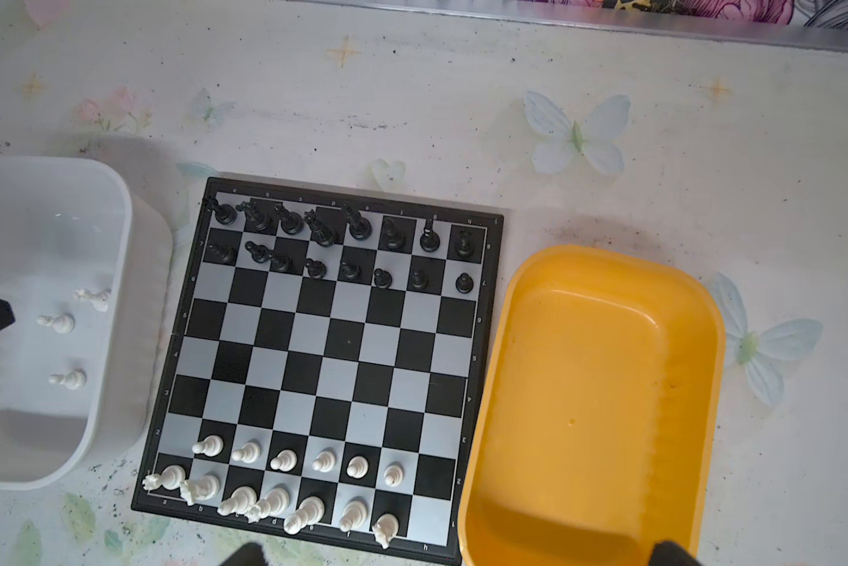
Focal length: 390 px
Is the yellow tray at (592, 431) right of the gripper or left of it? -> Right, that's it.
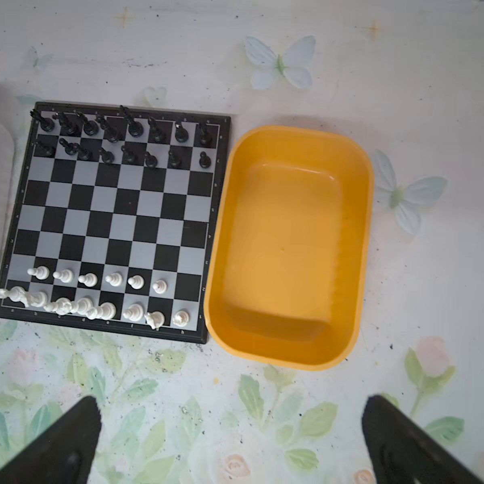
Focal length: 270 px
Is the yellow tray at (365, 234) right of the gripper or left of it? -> Right, that's it.
